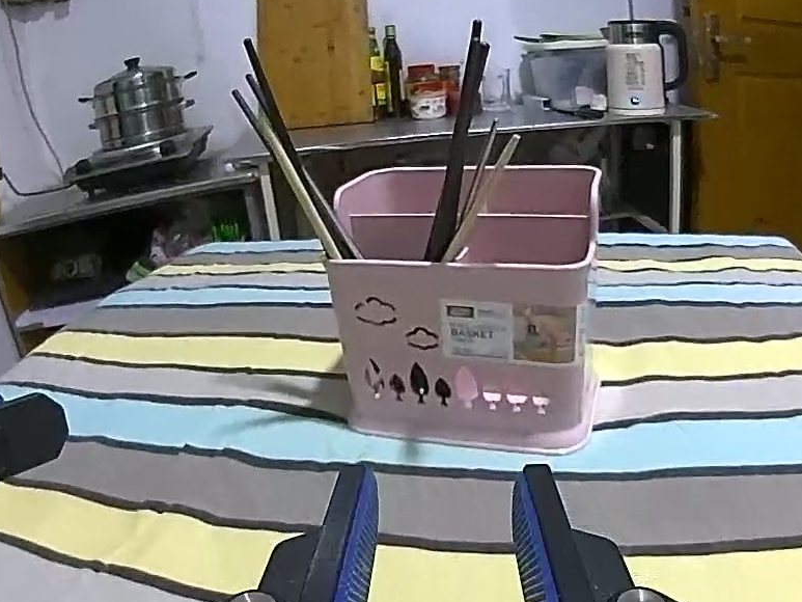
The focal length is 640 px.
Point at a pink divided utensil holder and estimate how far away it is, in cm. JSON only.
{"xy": [475, 347], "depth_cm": 33.5}
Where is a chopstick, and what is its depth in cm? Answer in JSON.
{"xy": [458, 240], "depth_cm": 31.4}
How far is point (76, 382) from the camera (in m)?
0.455
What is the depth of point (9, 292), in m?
1.333
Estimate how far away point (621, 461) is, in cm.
32.5
